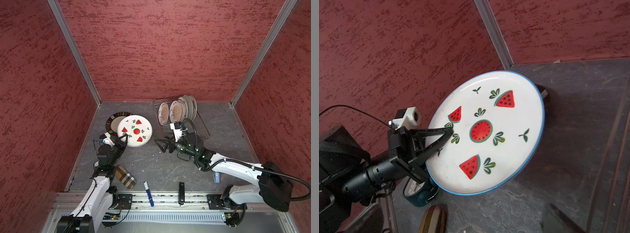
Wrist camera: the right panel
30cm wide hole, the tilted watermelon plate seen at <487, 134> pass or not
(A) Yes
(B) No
A
